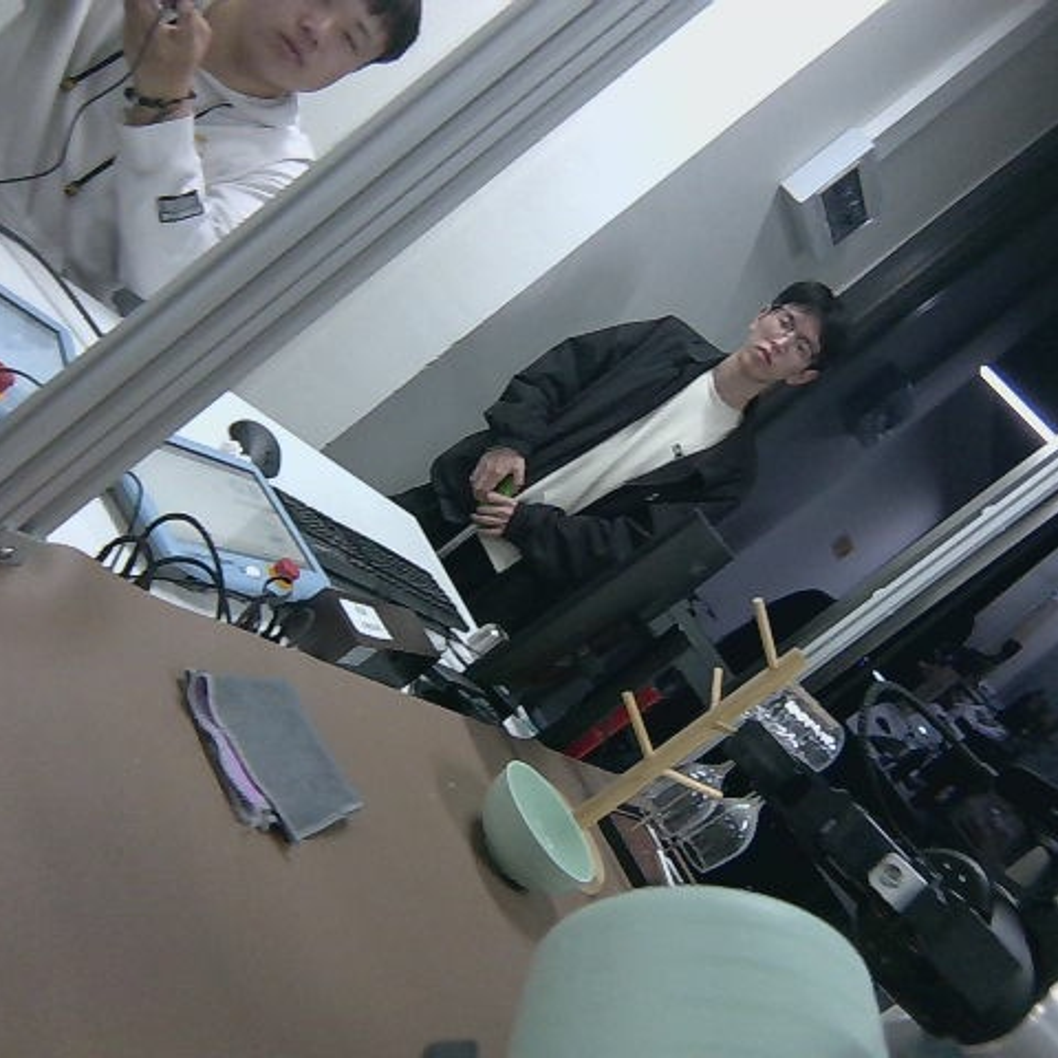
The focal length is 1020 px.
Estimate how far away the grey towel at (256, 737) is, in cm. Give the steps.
Real size ≈ 12.4 cm
Endpoints: (220, 676), (313, 831)
Size in the image = √((313 - 220)² + (831 - 676)²) = 181 px
Distance = focal length · real size / size in the image = 1020 · 12.4 / 181 = 69.9 cm
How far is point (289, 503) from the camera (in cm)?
135.8
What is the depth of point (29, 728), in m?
0.534
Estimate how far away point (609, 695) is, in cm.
138.4
